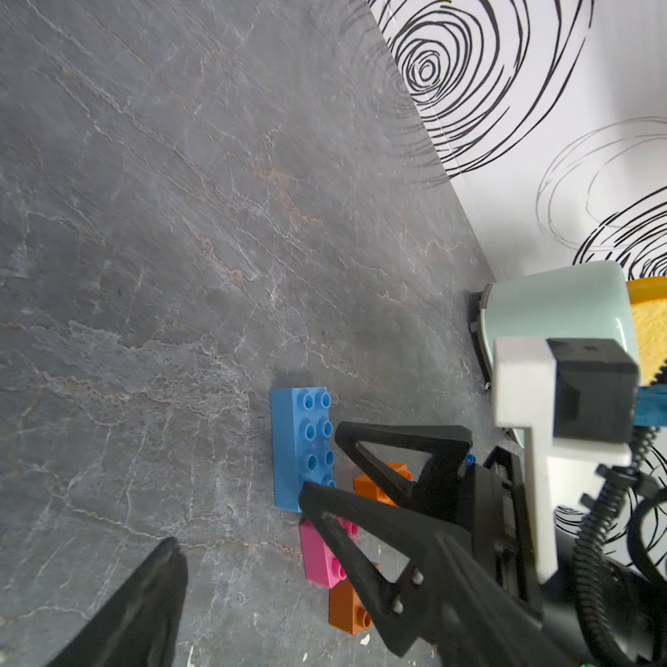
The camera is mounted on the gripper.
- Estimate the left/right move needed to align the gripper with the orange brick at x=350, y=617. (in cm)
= right by 2.8
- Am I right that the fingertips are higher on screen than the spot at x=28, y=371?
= no
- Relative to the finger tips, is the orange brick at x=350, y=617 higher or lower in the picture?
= lower
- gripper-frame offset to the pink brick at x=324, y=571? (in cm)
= right by 1.2, down by 12.2, forward by 7.3
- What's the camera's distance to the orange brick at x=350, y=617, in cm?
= 22.6
